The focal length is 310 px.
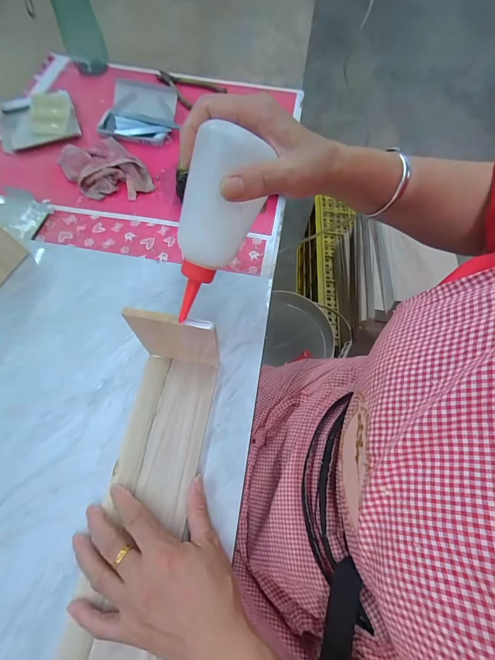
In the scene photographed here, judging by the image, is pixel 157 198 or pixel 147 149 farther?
pixel 147 149

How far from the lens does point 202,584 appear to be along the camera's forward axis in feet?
0.859

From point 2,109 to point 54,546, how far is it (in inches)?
29.66

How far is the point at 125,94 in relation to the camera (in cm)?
58.8

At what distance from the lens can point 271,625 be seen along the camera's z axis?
33.9cm

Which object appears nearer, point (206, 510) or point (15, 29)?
point (206, 510)

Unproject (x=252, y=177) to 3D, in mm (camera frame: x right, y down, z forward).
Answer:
(3, -108, 219)

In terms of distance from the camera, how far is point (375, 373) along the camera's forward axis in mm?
231

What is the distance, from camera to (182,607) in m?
0.254

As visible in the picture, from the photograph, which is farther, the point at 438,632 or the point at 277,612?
the point at 277,612

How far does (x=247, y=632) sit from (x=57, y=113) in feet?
2.716

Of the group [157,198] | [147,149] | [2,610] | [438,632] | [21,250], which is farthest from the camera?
[147,149]

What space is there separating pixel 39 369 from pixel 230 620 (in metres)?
0.329

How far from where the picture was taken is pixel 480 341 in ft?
0.571

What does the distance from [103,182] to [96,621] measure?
0.573 meters

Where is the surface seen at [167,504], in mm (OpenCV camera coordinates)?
(-82, 178, 315)

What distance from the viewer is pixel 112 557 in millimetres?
273

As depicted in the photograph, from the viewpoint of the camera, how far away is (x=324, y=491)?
31.6 cm

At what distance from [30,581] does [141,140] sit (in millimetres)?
659

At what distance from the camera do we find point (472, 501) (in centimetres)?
14.7

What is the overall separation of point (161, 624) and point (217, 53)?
102.4 cm

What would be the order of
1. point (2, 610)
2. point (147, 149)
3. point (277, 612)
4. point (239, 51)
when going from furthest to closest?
point (239, 51) > point (147, 149) > point (277, 612) > point (2, 610)

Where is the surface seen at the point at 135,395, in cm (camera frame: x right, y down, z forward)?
(-13.4, 7.8, 37.1)
